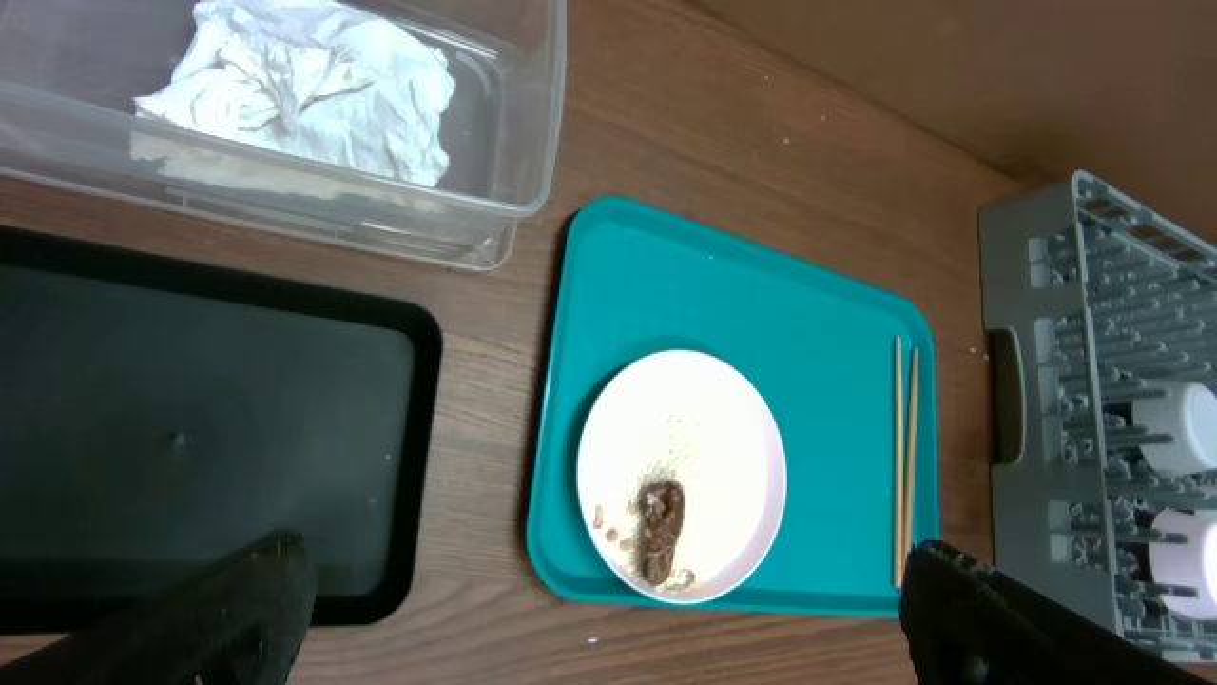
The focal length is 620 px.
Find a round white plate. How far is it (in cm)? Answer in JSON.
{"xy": [681, 425], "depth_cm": 48.2}
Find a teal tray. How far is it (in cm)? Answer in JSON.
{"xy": [674, 286], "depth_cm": 51.5}
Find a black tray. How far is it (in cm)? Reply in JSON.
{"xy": [217, 391], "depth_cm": 35.6}
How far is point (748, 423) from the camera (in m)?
0.503
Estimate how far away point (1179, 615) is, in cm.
64.8
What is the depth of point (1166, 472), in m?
0.697
